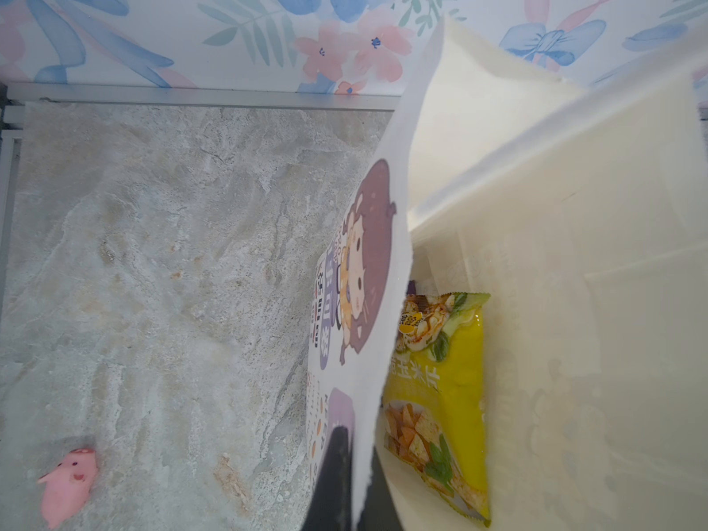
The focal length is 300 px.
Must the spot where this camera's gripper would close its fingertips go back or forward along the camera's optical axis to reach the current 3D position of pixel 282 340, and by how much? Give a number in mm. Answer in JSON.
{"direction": "forward", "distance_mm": 227}

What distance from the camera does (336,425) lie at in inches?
3.79

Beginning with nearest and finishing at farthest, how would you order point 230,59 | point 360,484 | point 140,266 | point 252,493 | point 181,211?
point 360,484, point 252,493, point 140,266, point 181,211, point 230,59

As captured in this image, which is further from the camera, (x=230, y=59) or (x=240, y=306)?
(x=230, y=59)

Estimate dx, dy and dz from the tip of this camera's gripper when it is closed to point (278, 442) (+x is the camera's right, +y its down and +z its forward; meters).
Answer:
(-0.077, 0.114, 0.203)

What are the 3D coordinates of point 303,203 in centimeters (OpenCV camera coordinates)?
(-6.1, -7.0, 36.4)

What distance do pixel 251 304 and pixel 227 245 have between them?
0.226 ft

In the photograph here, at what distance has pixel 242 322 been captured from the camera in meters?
0.318

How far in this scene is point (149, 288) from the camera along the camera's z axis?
311 mm

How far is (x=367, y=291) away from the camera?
87mm

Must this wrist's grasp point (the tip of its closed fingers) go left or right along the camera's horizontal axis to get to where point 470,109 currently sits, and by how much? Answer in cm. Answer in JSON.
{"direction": "right", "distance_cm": 4.0}

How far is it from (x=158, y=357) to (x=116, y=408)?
2.07 inches

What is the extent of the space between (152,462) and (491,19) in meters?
0.582

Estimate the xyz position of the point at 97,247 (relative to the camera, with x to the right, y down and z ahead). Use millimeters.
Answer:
(-268, -17, 312)

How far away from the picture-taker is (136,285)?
309mm

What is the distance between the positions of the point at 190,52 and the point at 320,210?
0.225 meters

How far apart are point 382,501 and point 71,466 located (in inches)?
12.72

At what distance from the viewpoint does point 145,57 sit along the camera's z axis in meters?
0.348

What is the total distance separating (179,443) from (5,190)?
31.0 centimetres

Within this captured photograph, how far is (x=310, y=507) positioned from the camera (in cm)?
6.7

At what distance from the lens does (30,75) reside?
1.149 ft

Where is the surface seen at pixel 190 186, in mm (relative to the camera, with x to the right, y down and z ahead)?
(-188, -84, 344)

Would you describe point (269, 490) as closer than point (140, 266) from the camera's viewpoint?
Yes

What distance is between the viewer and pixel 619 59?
0.448 m

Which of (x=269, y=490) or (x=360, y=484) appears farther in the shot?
(x=269, y=490)

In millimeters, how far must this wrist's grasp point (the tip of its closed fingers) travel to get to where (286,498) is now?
259

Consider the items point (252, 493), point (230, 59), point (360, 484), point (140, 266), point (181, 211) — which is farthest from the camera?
point (230, 59)
